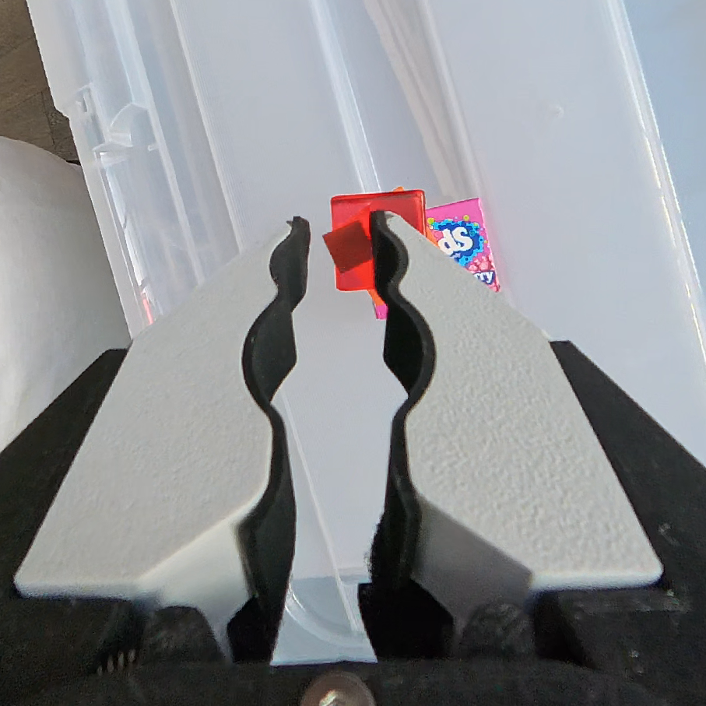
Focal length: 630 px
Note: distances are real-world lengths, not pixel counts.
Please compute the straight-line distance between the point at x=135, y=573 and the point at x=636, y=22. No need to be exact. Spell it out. twenty centimetres
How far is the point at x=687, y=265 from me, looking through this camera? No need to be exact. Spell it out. twenty centimetres
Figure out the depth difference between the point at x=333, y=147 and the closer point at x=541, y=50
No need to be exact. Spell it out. three centimetres
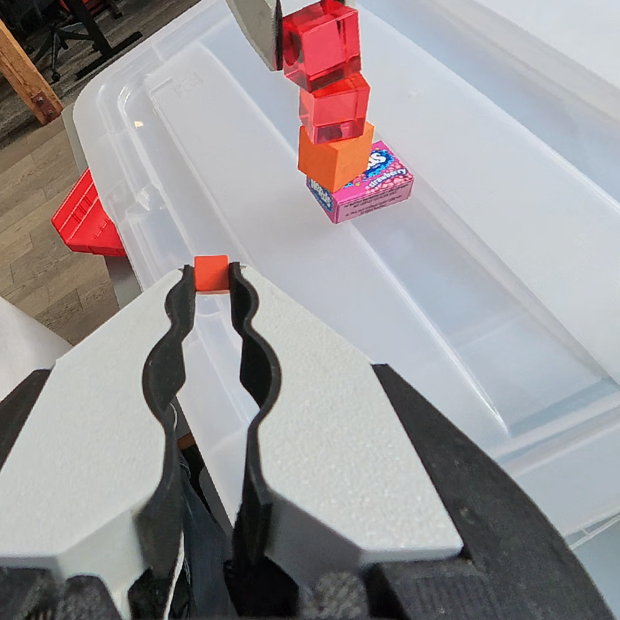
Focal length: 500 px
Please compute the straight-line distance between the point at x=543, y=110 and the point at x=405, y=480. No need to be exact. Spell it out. twenty-five centimetres
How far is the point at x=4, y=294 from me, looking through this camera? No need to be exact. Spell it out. two hundred twenty-three centimetres
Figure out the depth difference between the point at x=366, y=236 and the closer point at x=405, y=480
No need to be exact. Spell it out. nineteen centimetres
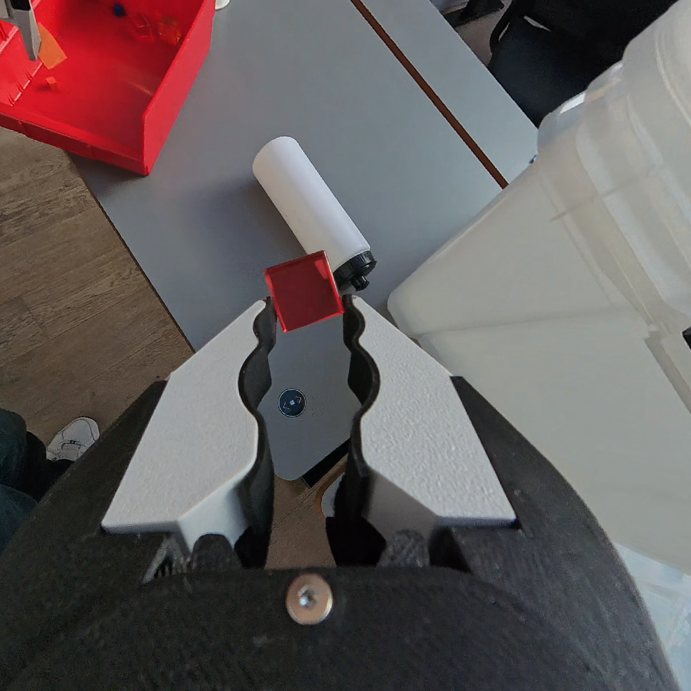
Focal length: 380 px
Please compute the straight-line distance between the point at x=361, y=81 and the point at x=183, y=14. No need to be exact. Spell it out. twenty-nine centimetres
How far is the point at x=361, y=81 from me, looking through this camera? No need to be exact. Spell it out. sixty-five centimetres
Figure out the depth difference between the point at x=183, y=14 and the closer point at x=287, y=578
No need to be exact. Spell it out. forty-seven centimetres
